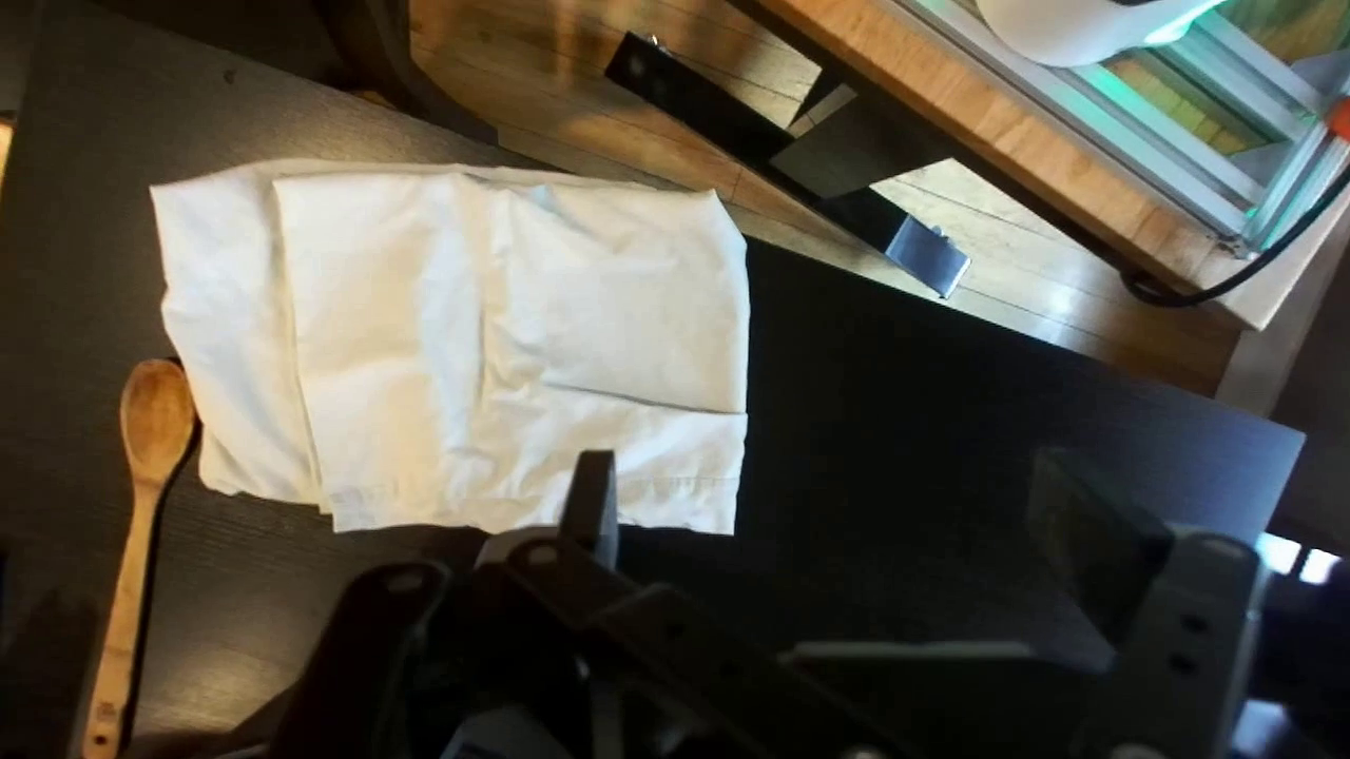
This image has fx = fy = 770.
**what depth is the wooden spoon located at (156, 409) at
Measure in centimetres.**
It's about 52.9 cm away.

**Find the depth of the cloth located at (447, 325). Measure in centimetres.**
51.9 cm.

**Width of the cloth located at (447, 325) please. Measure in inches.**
About 9.6 in, judging by the image.

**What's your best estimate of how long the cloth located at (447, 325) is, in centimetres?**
It comes to about 37.3 cm.

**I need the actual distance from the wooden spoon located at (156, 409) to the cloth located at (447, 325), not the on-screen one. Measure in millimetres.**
~210 mm

